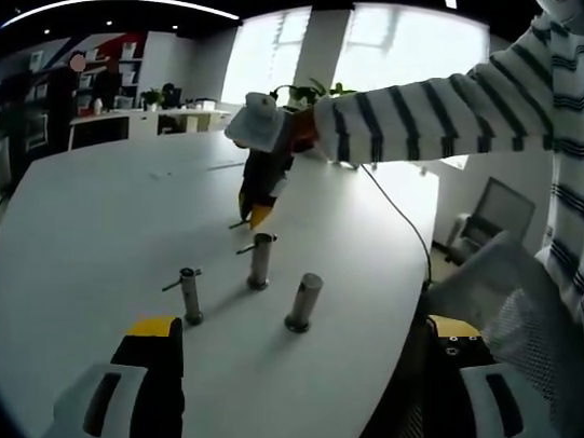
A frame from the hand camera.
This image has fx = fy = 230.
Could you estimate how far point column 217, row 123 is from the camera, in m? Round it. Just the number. 3.02
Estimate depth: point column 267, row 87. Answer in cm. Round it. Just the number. 322
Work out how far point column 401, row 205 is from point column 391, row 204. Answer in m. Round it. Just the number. 0.05
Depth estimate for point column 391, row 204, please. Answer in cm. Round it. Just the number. 63
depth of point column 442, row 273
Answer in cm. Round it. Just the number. 165
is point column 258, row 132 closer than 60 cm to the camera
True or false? true
